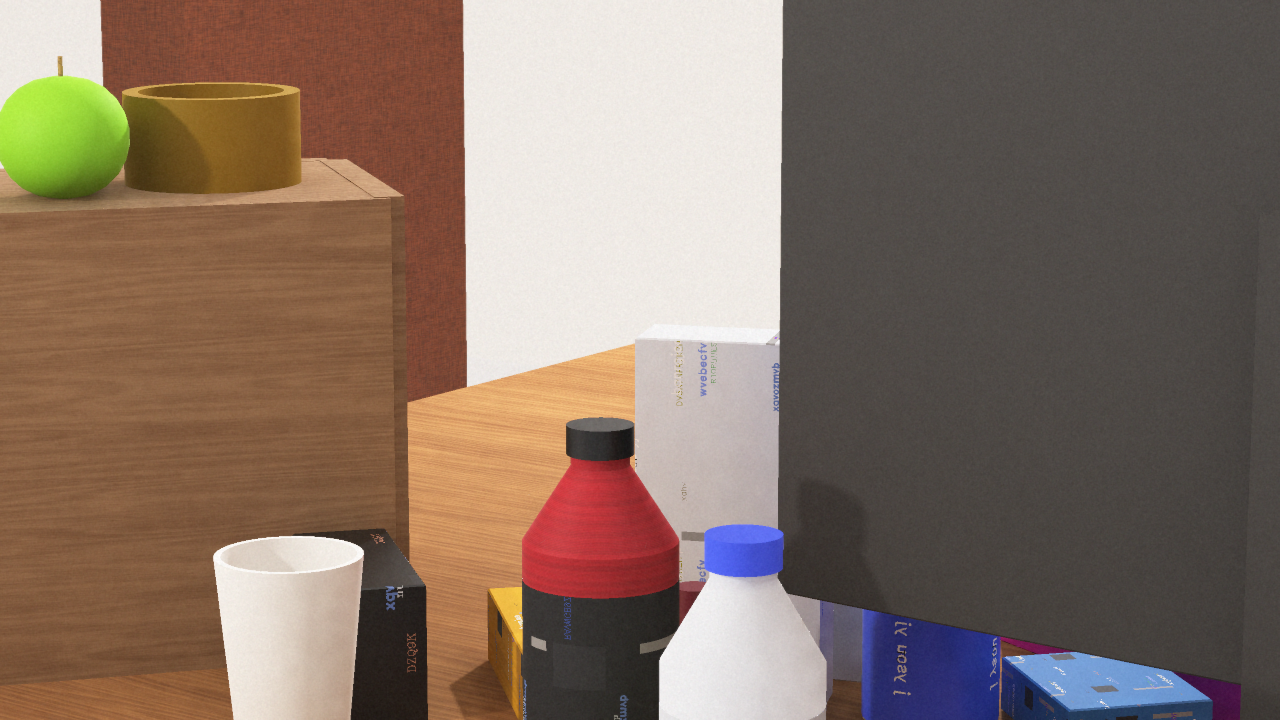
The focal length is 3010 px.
1. Is the bottle located at (597, 586) at a shallower depth than pixel (11, 528)? Answer in JSON.
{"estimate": true}
2. Please tell me the depth of the box located at (1095, 690) as seen from the camera. In meters, please. A rough figure will do. Answer in JSON.
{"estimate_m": 1.4}
3. Distance of pixel (1270, 633) from camera < 3 meters? Answer in JSON.
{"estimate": true}
4. how far away is the box located at (1095, 690) from the bottle located at (597, 586)
In meters, please. A rough figure will do. Answer in JSON.
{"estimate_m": 0.3}
5. i need the depth for pixel (166, 397)
In meters, please. A rough figure will do. Answer in JSON.
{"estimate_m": 1.5}
6. Now find how far pixel (11, 528) is from pixel (972, 395). In meters, please. A rough figure will do. Answer in JSON.
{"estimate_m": 0.5}
7. Are the camera and pixel (972, 395) separated by more than 0.6 meters? Answer in JSON.
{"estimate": true}
8. Find the difference in distance from the camera, pixel (393, 21) versus pixel (1130, 668). In meters, please. A rough figure will do. Answer in JSON.
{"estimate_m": 2.3}
